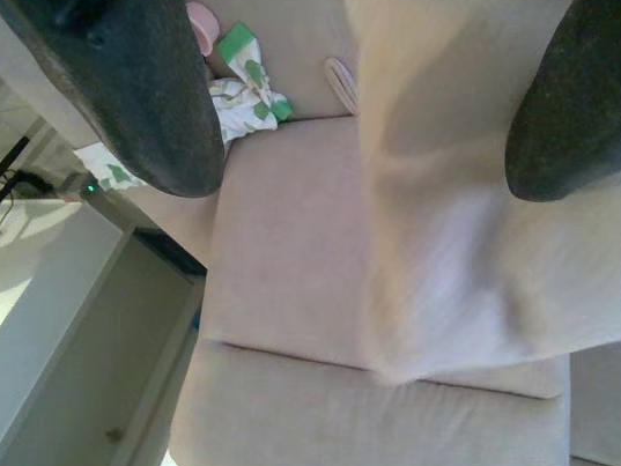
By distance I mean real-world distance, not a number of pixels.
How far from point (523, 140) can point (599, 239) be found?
0.029 m

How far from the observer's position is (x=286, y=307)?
28.28 inches

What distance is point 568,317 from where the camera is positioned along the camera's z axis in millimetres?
110

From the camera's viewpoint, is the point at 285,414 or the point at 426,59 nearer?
the point at 426,59

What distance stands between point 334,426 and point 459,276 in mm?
592

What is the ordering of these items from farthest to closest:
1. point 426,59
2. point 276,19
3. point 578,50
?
point 276,19
point 426,59
point 578,50

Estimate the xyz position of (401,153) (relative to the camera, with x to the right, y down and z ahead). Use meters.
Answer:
(0.021, -0.019, 0.109)

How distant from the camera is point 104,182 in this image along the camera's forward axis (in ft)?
2.305

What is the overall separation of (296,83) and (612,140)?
61.1cm

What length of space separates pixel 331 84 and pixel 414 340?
0.590 m

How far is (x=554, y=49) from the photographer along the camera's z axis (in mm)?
78

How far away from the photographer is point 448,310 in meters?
0.112

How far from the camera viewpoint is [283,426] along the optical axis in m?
0.671

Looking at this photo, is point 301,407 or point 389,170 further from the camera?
point 301,407

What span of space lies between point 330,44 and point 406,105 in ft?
1.873

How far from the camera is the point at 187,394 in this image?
2.432 feet

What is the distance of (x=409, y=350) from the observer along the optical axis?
0.121 metres

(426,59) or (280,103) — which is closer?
(426,59)

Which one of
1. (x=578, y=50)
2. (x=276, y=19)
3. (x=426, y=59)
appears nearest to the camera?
(x=578, y=50)

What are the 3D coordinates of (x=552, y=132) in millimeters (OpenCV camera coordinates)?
(44, -18, 83)

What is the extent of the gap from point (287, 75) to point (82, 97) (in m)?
0.607

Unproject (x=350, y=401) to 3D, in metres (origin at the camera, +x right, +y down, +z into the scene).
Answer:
(0.056, 0.232, 0.652)

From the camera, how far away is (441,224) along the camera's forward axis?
0.342 ft
